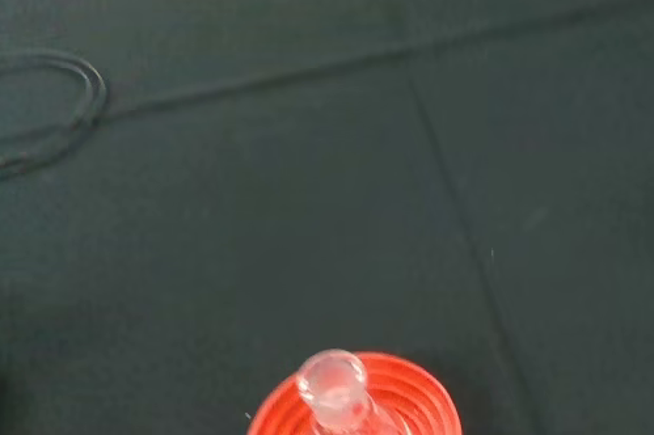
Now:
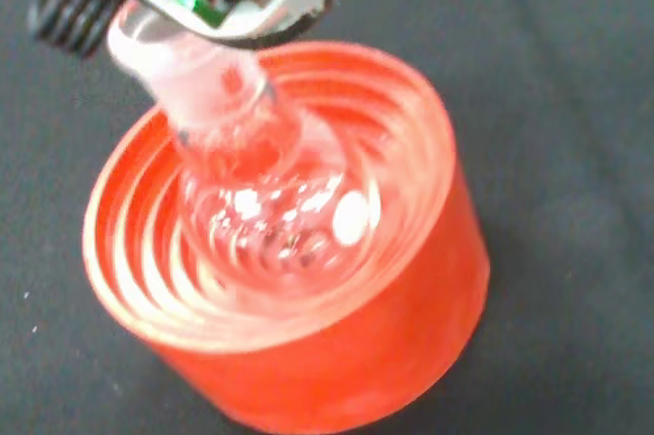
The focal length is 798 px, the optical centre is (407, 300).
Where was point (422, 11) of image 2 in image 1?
[427, 300]
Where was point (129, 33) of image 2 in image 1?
[301, 383]
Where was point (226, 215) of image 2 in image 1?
out of view
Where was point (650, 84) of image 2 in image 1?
[569, 372]
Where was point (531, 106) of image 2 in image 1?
[496, 378]
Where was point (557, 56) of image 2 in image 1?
[513, 345]
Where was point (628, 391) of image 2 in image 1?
out of view
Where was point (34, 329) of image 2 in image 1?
out of view
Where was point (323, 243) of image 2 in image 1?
out of view
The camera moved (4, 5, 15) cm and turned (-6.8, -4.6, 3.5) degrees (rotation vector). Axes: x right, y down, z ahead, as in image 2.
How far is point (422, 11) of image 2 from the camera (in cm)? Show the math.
Same point in image 1: (427, 300)
Lens distortion: small
Corrected for the turn = (427, 300) rotated by (6.8, 4.6, -3.5) degrees = (489, 201)
Disparity in y = 201 - 11 = 190 px
Pixels from centre = 201 - 300 = -99 px
Depth = (focal length * move down - pixels from centre * move ahead) / disparity = (798 * 5 - (-99) * 15) / 190 = (3990 - (-1485)) / 190 = 5475 / 190 = 28.8 cm
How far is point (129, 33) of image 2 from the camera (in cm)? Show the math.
Same point in image 1: (301, 383)
Lens distortion: small
Corrected for the turn = (301, 383) rotated by (6.8, 4.6, -3.5) degrees = (368, 292)
Disparity in y = 292 - 33 = 259 px
Pixels from centre = 292 - 300 = -8 px
Depth = (focal length * move down - pixels from centre * move ahead) / disparity = (798 * 5 - (-8) * 15) / 259 = (3990 - (-120)) / 259 = 4110 / 259 = 15.9 cm
